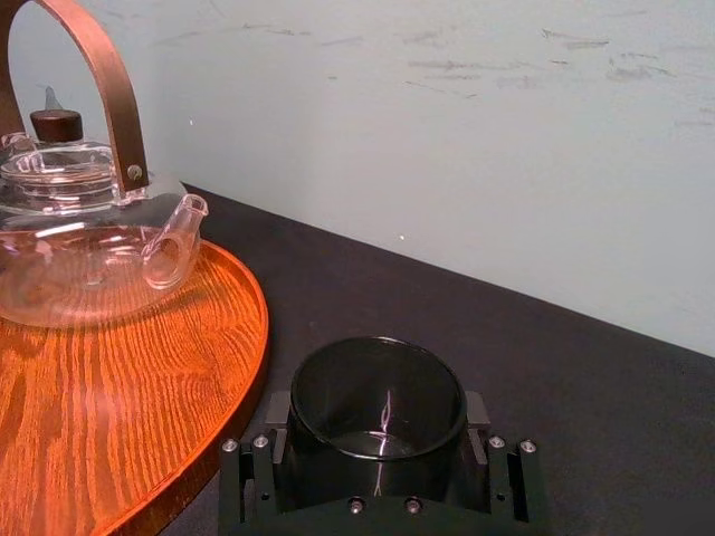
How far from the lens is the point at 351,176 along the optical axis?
43.1cm

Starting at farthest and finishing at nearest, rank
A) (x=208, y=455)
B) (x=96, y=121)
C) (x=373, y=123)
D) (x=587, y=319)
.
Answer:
(x=96, y=121)
(x=373, y=123)
(x=587, y=319)
(x=208, y=455)

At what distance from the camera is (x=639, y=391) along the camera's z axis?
10.54 inches

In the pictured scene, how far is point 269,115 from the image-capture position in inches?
18.09

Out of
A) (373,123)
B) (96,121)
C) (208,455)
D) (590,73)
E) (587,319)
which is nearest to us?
(208,455)

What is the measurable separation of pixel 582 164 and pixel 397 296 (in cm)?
16.8

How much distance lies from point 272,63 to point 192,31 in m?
0.118

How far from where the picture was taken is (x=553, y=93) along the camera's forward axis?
0.312 m

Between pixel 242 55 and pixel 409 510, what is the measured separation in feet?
1.510

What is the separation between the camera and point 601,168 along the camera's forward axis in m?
0.312

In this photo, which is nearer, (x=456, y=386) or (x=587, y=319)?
(x=456, y=386)

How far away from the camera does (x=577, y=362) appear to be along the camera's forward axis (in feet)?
0.952

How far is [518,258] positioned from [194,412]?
0.901ft

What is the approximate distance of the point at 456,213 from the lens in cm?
38.6

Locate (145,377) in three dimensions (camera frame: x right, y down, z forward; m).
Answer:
(-0.121, 0.058, 0.247)

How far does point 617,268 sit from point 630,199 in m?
0.053

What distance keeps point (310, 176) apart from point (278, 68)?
10.9 cm

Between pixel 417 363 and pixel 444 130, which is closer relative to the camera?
pixel 417 363

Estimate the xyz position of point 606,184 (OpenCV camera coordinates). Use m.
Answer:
(0.177, -0.065, 0.314)

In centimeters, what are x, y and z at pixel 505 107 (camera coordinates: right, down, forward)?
(11.0, -12.7, 33.2)

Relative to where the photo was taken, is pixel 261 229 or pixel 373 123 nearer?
pixel 373 123

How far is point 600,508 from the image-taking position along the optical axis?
19.6 cm

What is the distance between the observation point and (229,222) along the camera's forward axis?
47.1 centimetres
